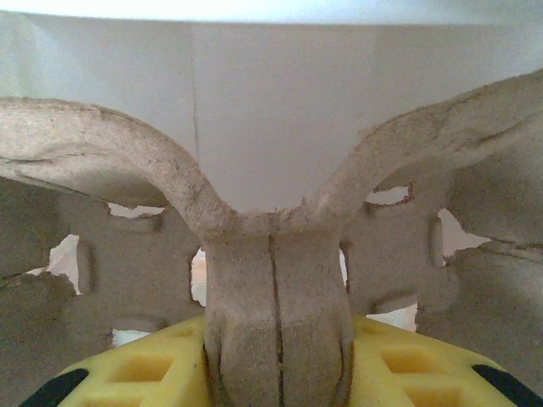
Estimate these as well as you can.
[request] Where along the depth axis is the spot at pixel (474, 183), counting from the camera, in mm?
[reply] Somewhere near 108mm.
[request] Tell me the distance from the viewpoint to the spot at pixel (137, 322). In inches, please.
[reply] 4.7in from the camera.
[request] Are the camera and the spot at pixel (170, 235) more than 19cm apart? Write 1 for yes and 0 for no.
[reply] 0
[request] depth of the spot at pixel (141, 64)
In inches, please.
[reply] 5.8in.
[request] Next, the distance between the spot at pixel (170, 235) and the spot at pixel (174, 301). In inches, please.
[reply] Approximately 1.0in.
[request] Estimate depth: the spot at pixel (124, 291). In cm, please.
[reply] Around 11.9cm.
